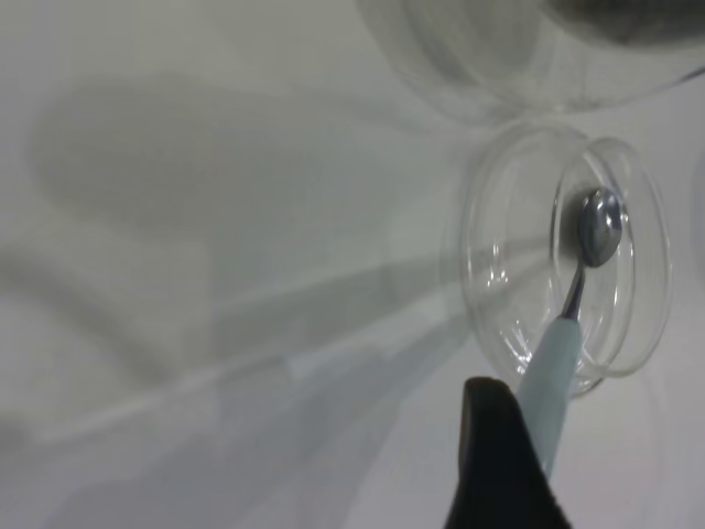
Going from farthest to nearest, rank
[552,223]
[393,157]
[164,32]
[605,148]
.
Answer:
[605,148] > [552,223] > [393,157] > [164,32]

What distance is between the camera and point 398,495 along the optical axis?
0.181 meters

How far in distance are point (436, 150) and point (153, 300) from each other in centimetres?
9.7

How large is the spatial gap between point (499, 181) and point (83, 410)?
143 mm

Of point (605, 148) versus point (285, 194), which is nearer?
point (285, 194)

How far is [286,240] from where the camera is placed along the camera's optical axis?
0.160m

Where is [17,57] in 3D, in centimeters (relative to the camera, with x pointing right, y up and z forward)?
(-6.2, 3.9, 12.3)

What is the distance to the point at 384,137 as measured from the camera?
0.603 feet

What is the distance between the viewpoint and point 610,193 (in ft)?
0.864

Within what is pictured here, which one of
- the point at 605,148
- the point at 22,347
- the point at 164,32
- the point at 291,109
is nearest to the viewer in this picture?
the point at 22,347

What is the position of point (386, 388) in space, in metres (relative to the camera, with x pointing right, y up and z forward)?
(0.007, -0.031, 0.180)

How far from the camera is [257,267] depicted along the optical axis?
0.154 meters

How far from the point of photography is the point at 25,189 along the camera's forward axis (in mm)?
123

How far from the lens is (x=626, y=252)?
270 mm

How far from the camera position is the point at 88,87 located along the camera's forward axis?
13.1cm

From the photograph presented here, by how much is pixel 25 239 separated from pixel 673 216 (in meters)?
0.267

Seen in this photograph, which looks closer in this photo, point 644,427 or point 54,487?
point 54,487

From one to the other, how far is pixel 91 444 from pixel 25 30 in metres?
0.078

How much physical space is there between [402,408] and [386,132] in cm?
7.5

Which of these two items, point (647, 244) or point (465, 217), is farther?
point (647, 244)

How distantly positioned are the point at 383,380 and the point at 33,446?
0.087 m

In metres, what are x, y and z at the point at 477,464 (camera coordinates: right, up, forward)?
(0.016, -0.027, 0.094)

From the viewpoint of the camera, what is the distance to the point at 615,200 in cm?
26.5
